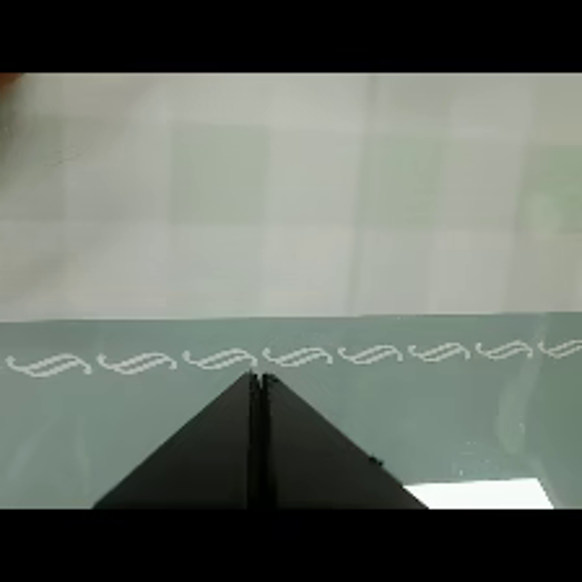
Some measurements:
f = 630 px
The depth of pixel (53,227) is 23.7 centimetres.
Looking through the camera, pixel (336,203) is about 26.1 centimetres away.
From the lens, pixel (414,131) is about 26.1 centimetres away.
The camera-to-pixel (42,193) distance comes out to 23.3 centimetres.
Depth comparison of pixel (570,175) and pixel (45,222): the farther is pixel (570,175).
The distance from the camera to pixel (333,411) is 28.5 centimetres.
